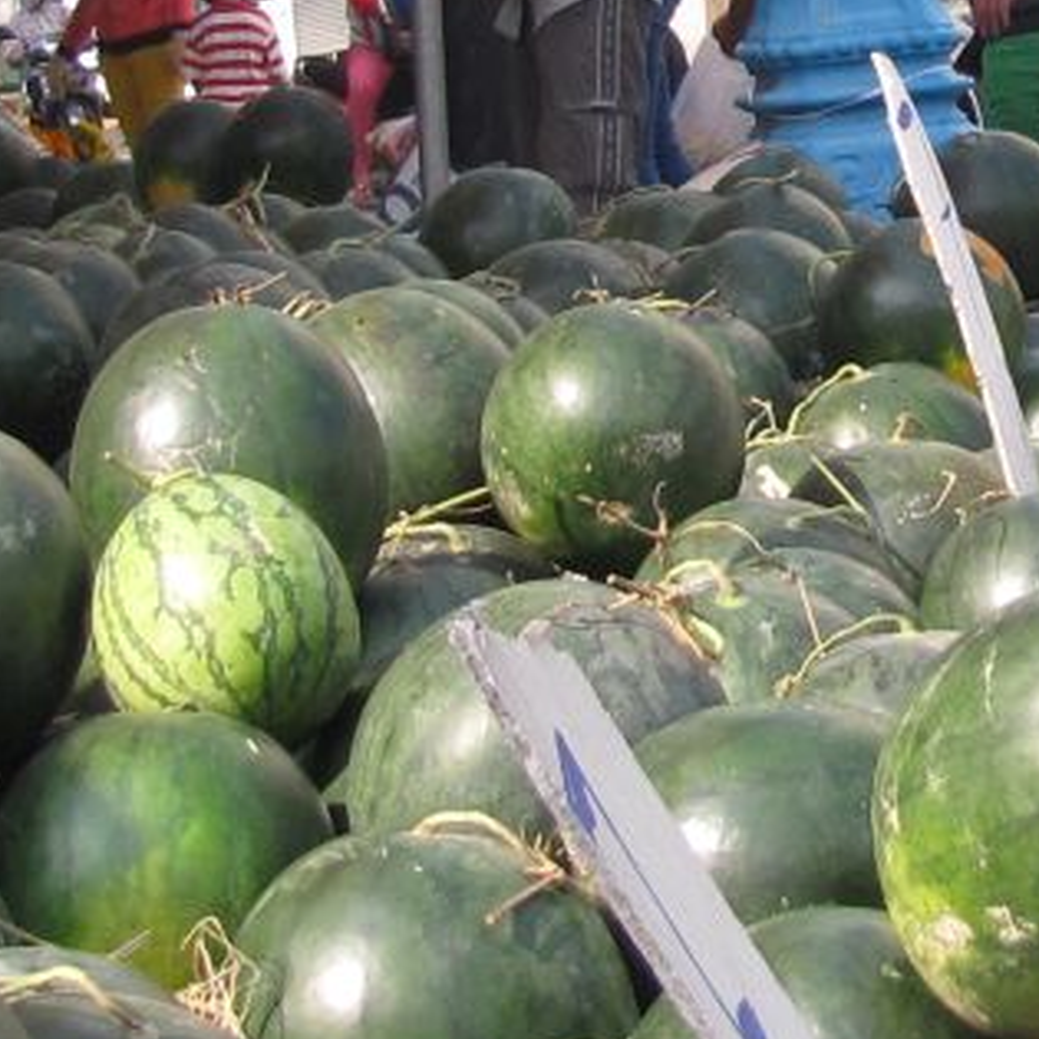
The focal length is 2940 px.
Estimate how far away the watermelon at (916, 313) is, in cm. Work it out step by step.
Edges: (819, 313), (1028, 314)
True size ~ 29.1 cm
Apparent size = sqrt((1028 - 819)**2 + (314 - 313)**2) = 209 px
Depth = focal length * true size / apparent size = 2940 * 29.1 / 209 = 409.3 cm
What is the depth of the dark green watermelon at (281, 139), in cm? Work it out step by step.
Edges: (216, 147), (355, 148)
True size ~ 28.7 cm
Apparent size = sqrt((355 - 216)**2 + (148 - 147)**2) = 139 px
Depth = focal length * true size / apparent size = 2940 * 28.7 / 139 = 607.0 cm
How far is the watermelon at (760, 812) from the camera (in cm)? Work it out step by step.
Edges: (636, 749), (882, 749)
True size ~ 18.3 cm
Apparent size = 882 - 636 = 246 px
Depth = focal length * true size / apparent size = 2940 * 18.3 / 246 = 218.7 cm
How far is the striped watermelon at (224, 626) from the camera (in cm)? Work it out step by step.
Edges: (226, 474), (226, 719)
True size ~ 22.0 cm
Apparent size = 719 - 474 = 245 px
Depth = focal length * true size / apparent size = 2940 * 22.0 / 245 = 264.0 cm
